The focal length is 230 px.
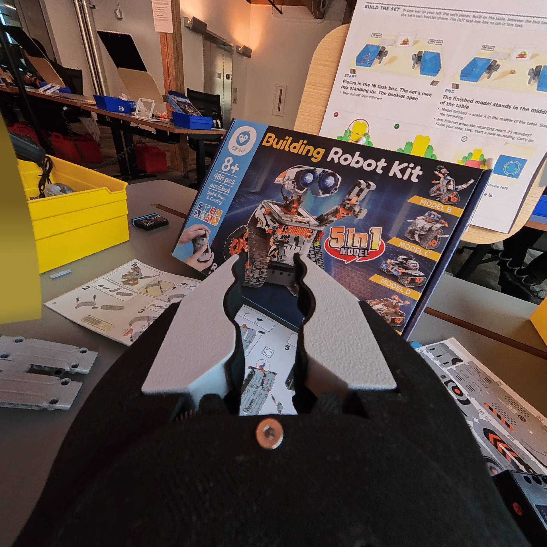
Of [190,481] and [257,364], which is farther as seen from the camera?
[257,364]

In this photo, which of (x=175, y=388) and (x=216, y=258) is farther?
(x=216, y=258)

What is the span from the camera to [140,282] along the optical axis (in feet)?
1.071

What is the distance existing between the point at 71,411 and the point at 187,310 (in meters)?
0.196

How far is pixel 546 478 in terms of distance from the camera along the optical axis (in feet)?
0.589

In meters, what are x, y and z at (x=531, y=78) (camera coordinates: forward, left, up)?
(0.273, -0.306, 0.232)

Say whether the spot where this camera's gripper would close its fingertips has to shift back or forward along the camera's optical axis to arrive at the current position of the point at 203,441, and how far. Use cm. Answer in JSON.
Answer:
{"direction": "back", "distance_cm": 10.4}

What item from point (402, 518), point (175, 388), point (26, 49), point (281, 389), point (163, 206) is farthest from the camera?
point (26, 49)

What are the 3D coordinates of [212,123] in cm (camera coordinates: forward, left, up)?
(213.5, 56.8, 139.3)

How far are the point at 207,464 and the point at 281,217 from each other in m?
0.263

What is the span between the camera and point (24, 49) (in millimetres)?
2282

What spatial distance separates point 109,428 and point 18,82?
343.5 centimetres

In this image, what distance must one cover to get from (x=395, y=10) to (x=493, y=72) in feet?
0.481

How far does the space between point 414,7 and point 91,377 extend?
0.561 m

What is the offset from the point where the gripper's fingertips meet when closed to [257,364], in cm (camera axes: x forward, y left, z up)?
(9.4, 1.6, -11.1)

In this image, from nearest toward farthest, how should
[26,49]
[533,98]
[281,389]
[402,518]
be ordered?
[402,518]
[281,389]
[533,98]
[26,49]

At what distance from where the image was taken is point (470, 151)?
30.3 cm

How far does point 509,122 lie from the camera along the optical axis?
286 millimetres

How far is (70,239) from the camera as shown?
12.83 inches

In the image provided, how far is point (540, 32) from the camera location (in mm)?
264

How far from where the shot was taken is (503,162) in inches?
11.66

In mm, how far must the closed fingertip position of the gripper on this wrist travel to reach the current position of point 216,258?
176

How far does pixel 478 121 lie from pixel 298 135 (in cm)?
23.1

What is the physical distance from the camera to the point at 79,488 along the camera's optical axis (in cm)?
4.5

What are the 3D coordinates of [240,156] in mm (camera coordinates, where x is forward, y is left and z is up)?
(321, 47, 163)

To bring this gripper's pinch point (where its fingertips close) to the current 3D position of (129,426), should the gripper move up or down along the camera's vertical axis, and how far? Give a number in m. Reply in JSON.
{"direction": "down", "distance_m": 0.050}

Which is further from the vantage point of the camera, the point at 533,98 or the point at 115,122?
the point at 115,122
